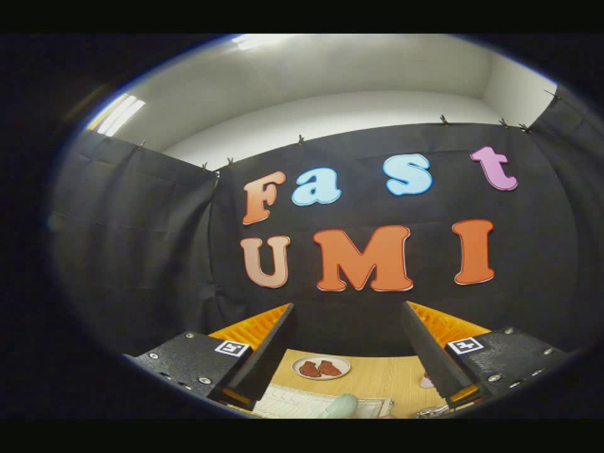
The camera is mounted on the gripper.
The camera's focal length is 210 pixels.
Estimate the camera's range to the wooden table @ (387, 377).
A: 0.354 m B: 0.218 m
A
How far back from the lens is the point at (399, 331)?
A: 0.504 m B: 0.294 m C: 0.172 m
A
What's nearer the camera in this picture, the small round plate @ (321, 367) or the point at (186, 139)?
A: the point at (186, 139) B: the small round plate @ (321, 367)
B
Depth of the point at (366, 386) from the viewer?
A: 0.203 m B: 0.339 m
B
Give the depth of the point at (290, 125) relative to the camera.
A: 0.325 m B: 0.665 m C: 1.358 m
C
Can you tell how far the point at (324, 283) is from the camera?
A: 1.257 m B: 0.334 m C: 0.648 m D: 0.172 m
C
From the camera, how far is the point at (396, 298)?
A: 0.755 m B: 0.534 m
B
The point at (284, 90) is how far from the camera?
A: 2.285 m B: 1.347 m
B
